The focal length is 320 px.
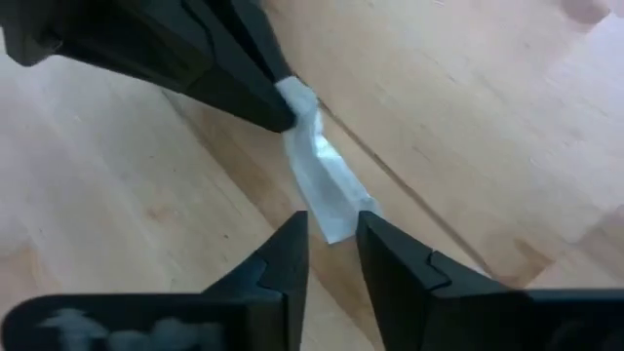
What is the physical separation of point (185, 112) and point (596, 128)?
0.470 feet

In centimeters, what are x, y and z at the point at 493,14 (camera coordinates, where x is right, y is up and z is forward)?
(6.3, 5.5, 10.8)

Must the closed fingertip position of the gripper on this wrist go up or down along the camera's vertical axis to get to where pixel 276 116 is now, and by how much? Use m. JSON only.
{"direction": "up", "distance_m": 0.038}

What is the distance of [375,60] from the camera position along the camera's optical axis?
115mm

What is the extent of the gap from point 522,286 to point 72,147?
180 millimetres

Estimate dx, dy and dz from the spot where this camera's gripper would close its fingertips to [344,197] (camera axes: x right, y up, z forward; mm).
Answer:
(1, 10, 3)

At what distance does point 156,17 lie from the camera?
7.8 centimetres

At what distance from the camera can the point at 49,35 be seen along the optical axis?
0.264 feet

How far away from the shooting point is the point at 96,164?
0.134m

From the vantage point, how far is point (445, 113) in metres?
0.108

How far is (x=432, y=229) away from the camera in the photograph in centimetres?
10.5

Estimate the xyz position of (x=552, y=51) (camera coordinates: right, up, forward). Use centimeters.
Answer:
(7.9, 4.0, 10.3)

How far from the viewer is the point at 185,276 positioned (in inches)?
4.77

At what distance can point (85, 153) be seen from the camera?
13.6 cm

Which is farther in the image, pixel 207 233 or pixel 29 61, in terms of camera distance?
pixel 207 233

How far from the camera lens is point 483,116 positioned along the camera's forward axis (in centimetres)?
10.6

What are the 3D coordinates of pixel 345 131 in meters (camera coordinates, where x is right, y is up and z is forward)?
(0.012, 0.015, 0.114)

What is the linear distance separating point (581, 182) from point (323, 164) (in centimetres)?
8.2

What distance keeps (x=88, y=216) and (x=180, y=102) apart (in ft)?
0.204

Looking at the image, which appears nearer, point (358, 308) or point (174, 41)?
point (174, 41)

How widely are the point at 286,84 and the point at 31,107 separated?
12.4 cm

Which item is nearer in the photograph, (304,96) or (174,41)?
(174,41)

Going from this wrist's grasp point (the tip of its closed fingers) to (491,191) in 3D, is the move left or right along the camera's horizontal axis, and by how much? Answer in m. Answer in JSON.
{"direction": "right", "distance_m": 0.048}

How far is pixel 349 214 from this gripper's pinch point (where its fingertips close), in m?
0.006
